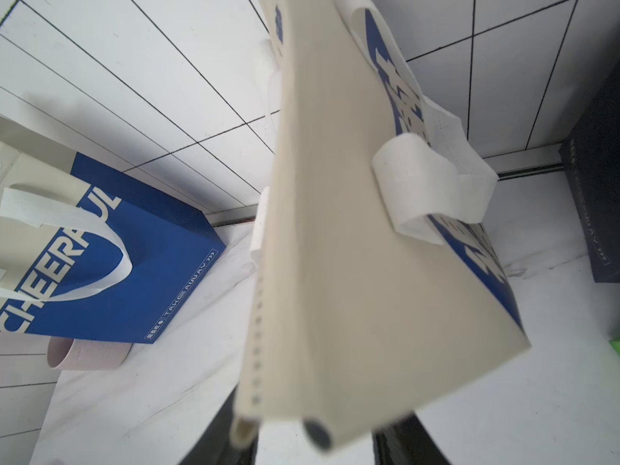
**Question:** What's the remaining forward stroke to the bag at 84,255, in centimeters?
**Answer:** 19.2cm

**Question:** Left or right of the claw is the white handle at 27,207?
**Answer:** left

**Question:** What's the depth of the white handle at 27,207 in this frame, in centimeters?
**Answer:** 25.2cm

**Question:** Give me the side offset to the bag at 84,255, measured from the fingertips. Measure in centimeters.
**Answer:** 27.0cm left

